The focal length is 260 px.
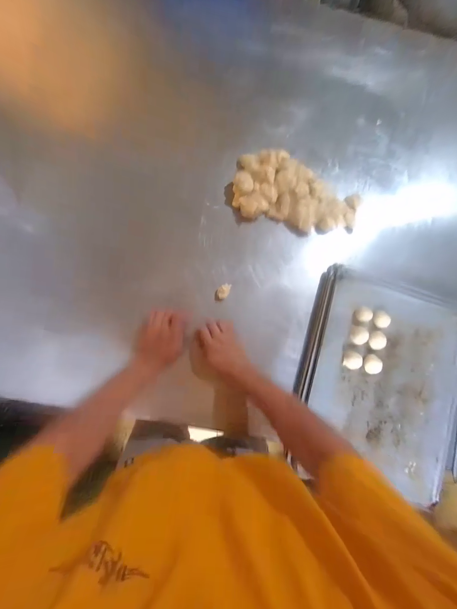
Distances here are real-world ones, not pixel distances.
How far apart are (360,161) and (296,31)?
0.408 metres

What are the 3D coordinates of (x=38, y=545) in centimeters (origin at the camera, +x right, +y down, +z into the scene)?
(-19.3, 24.5, 26.4)

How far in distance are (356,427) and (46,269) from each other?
88.1 centimetres

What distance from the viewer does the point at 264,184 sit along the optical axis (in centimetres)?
62.1

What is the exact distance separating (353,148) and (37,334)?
1028 millimetres

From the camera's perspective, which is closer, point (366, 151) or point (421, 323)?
point (421, 323)

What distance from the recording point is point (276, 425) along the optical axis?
0.476 metres

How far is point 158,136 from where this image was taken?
66.2 centimetres

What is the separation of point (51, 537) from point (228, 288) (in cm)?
48.3

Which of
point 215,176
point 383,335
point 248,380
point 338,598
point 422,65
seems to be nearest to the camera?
point 338,598

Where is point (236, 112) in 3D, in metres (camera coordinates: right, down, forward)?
(0.020, -0.488, 0.661)

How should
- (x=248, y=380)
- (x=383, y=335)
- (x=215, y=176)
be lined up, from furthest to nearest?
(x=215, y=176)
(x=383, y=335)
(x=248, y=380)

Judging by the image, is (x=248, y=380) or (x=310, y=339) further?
(x=310, y=339)

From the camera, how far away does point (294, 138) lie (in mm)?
708

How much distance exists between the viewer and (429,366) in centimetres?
61.5

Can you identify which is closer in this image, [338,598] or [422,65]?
[338,598]

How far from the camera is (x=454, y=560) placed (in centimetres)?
21.0

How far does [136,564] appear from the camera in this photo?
0.210 metres

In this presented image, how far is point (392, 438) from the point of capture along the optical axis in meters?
0.583

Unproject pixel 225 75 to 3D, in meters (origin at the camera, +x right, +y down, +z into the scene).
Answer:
(-0.008, -0.571, 0.650)

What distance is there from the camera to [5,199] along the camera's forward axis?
603 mm

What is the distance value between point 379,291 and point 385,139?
0.456m

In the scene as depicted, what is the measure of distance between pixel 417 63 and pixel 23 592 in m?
1.345
